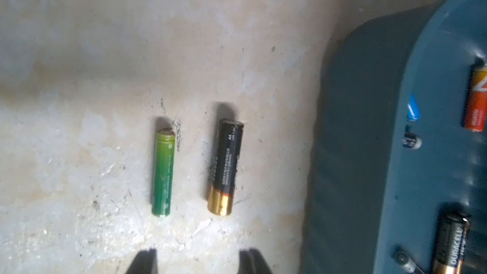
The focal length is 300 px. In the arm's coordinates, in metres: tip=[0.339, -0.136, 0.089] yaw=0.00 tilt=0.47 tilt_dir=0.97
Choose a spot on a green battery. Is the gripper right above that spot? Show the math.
Green battery: pixel (164, 145)
Spot straight below the gripper: (171, 186)
Offset right in the image: about -0.004 m
Offset up in the image: about 0.021 m
Image right, in the arm's axes = (cos(yaw), sin(yaw)) = (cos(0.00), sin(0.00)) = (1.000, 0.000)
Image up, in the arm's axes = (-sin(yaw), cos(yaw)) = (0.000, 1.000)
Move = offset right * image right + offset up * image up = -0.004 * (1.000, 0.000) + 0.021 * (0.000, 1.000) = (-0.004, 0.021) m
Goal = tip + move = (0.339, -0.136) + (-0.004, 0.021) = (0.335, -0.115) m
Distance to move = sqrt((-0.004)^2 + 0.021^2) = 0.021 m
Lined up (within 0.02 m)? 0.021 >= 0.02, so no
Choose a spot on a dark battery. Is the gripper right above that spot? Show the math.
Dark battery: pixel (229, 137)
Spot straight below the gripper: (171, 186)
Offset right in the image: about 0.031 m
Offset up in the image: about 0.024 m
Image right, in the arm's axes = (cos(yaw), sin(yaw)) = (cos(0.00), sin(0.00)) = (1.000, 0.000)
Image up, in the arm's axes = (-sin(yaw), cos(yaw)) = (0.000, 1.000)
Move = offset right * image right + offset up * image up = 0.031 * (1.000, 0.000) + 0.024 * (0.000, 1.000) = (0.031, 0.024) m
Goal = tip + move = (0.339, -0.136) + (0.031, 0.024) = (0.370, -0.112) m
Distance to move = sqrt(0.031^2 + 0.024^2) = 0.039 m
Lined up (within 0.02 m)? 0.039 >= 0.02, so no
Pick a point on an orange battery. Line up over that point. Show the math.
Orange battery: pixel (483, 73)
Spot straight below the gripper: (171, 186)
Offset right in the image: about 0.217 m
Offset up in the image: about 0.053 m
Image right, in the arm's axes = (cos(yaw), sin(yaw)) = (cos(0.00), sin(0.00)) = (1.000, 0.000)
Image up, in the arm's axes = (-sin(yaw), cos(yaw)) = (0.000, 1.000)
Move = offset right * image right + offset up * image up = 0.217 * (1.000, 0.000) + 0.053 * (0.000, 1.000) = (0.217, 0.053) m
Goal = tip + move = (0.339, -0.136) + (0.217, 0.053) = (0.556, -0.083) m
Distance to move = sqrt(0.217^2 + 0.053^2) = 0.223 m
Lined up already (within 0.02 m)? 0.223 >= 0.02, so no
